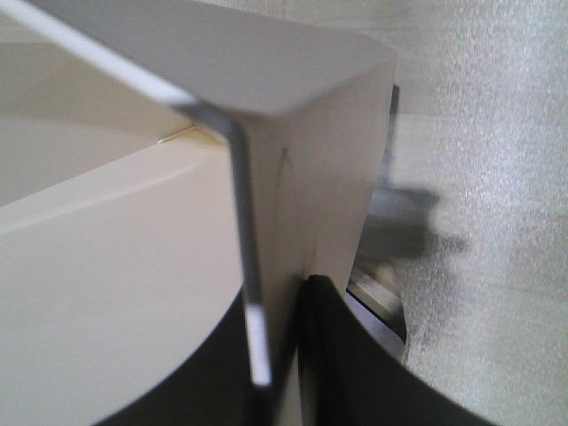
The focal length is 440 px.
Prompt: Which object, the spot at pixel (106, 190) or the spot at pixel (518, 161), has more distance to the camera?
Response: spot at pixel (518, 161)

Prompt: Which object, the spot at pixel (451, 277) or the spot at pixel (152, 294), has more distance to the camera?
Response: spot at pixel (451, 277)

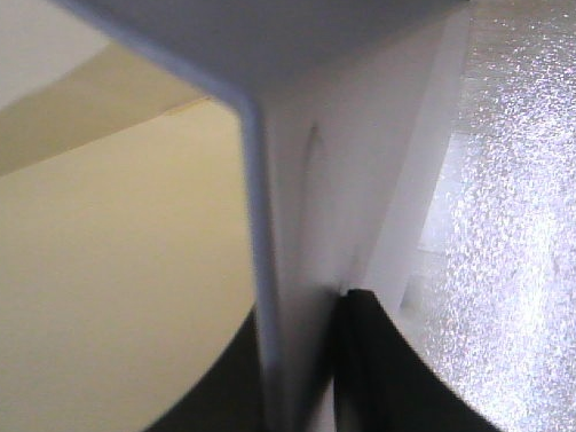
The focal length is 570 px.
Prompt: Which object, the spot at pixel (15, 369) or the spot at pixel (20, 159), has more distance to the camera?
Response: spot at pixel (20, 159)

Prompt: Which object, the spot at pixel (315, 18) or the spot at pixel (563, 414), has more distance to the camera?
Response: spot at pixel (563, 414)

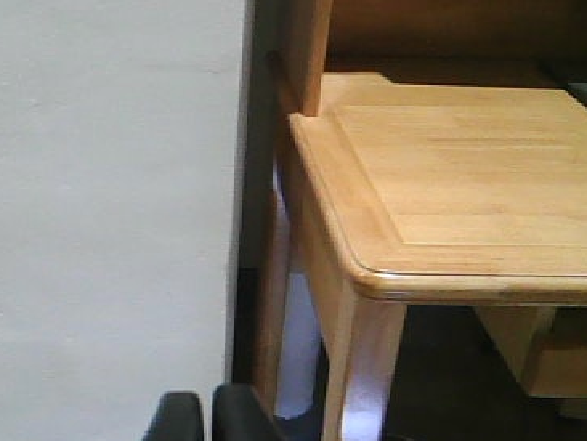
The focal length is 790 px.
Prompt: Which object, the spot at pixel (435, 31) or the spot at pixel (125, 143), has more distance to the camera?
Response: spot at pixel (435, 31)

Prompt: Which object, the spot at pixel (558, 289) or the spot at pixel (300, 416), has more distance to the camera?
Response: spot at pixel (300, 416)

